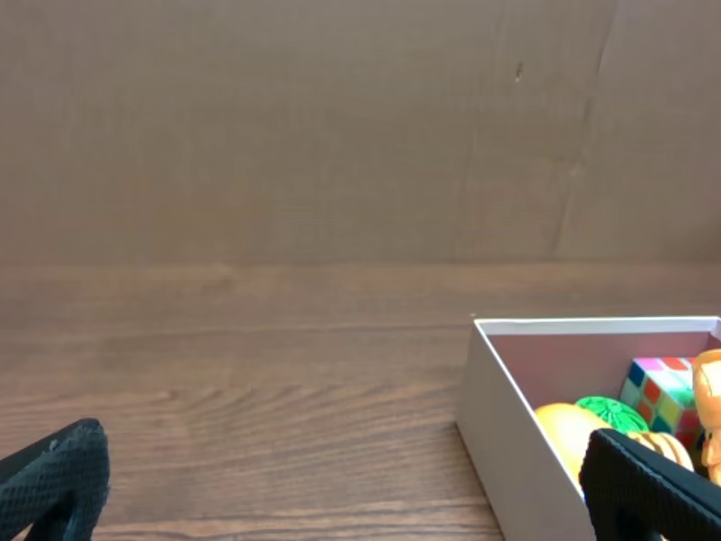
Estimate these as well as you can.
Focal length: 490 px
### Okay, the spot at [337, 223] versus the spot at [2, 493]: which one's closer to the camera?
The spot at [2, 493]

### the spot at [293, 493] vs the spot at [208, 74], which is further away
The spot at [208, 74]

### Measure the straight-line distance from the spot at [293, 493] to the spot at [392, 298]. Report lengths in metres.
0.285 metres

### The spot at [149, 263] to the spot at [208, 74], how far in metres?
0.240 metres

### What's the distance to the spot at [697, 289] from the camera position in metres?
0.627 metres

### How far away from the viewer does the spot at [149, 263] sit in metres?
0.602 metres

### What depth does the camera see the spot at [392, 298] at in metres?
0.559 metres

